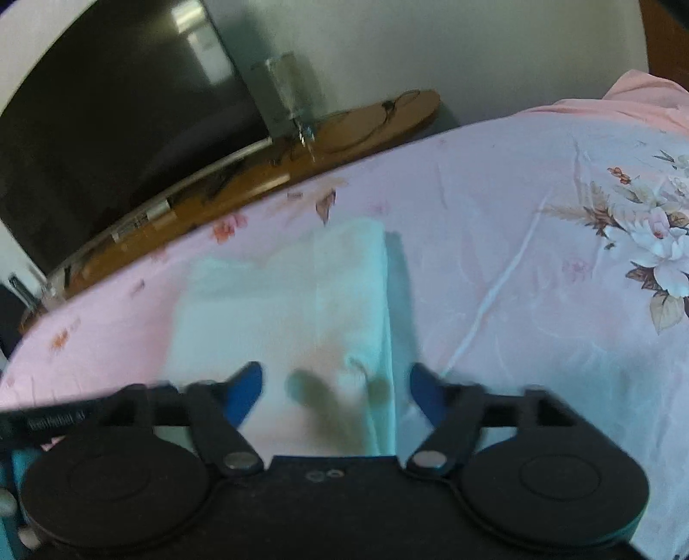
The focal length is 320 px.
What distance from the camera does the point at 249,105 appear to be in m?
0.705

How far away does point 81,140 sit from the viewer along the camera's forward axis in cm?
66.3

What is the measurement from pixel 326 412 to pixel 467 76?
1.159m

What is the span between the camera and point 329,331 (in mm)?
185

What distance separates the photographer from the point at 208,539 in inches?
1.40

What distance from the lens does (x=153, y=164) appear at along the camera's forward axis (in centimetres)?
77.7

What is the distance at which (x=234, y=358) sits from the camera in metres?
0.200

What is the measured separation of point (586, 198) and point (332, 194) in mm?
288

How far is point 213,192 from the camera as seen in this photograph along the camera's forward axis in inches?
32.03

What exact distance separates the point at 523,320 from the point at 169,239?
2.688ft

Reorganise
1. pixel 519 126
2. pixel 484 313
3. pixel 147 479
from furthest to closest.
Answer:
pixel 519 126 → pixel 484 313 → pixel 147 479

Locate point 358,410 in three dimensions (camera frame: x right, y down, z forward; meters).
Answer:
(0.009, 0.055, 0.145)

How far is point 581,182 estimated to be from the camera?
0.797 ft

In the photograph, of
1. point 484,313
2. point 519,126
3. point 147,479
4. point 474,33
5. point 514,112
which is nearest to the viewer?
point 147,479

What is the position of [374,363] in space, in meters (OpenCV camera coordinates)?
(0.019, 0.036, 0.160)

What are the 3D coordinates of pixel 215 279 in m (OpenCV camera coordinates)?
(-0.108, -0.011, 0.269)

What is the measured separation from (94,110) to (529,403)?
108.2 cm

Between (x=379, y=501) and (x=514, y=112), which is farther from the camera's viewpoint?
(x=514, y=112)

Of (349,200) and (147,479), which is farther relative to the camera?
(349,200)

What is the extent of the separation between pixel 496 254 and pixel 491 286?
0.035m

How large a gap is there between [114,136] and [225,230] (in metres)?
0.672

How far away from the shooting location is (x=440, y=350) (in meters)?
0.193
